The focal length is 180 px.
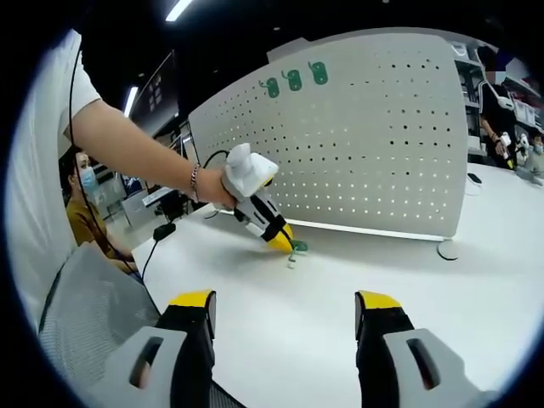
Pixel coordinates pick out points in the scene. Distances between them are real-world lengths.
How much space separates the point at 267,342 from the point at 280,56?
3.353m

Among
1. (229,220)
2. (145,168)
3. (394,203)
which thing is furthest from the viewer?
(229,220)

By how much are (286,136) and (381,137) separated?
0.187 metres

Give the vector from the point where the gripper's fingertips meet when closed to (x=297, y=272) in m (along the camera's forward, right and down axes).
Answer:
(0.159, 0.014, 0.051)

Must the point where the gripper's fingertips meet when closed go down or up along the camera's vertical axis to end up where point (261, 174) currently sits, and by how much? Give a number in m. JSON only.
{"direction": "up", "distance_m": 0.106}

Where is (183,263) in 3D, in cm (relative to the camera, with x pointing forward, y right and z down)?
(36.9, -23.6, 13.0)

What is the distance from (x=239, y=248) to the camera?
0.387 metres

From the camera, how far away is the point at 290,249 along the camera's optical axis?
0.328m

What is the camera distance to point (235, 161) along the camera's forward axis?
9.94 inches

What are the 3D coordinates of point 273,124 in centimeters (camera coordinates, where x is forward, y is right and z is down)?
(34.9, -1.8, -17.7)

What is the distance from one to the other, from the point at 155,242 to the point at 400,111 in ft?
2.385

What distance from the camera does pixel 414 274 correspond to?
0.684 ft

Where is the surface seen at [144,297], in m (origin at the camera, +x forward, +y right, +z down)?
(0.266, -0.297, 0.190)

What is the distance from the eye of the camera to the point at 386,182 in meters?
0.273

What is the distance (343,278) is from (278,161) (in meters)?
0.271

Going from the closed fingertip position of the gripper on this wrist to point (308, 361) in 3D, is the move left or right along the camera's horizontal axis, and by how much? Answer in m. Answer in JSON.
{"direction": "right", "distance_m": 0.018}

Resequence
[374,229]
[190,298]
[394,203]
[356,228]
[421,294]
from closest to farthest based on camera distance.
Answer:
[190,298] → [421,294] → [394,203] → [374,229] → [356,228]

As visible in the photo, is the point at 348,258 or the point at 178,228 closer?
the point at 348,258

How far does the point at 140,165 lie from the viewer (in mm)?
212

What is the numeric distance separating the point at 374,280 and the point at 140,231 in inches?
160.10

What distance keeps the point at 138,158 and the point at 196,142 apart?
14.48 inches

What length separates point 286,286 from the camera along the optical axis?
0.858 ft

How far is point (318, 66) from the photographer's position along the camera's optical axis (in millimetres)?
239

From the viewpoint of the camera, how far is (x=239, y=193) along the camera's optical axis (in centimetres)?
27.5

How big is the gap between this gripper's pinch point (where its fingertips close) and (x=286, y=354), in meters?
0.117
